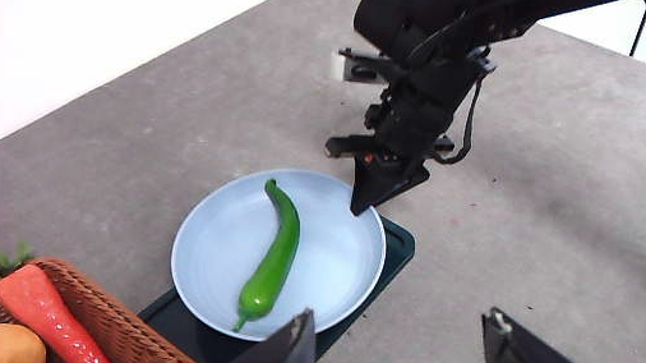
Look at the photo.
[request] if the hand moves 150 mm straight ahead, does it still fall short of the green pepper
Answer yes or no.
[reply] Yes
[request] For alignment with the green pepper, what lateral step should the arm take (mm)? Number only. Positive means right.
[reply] -135
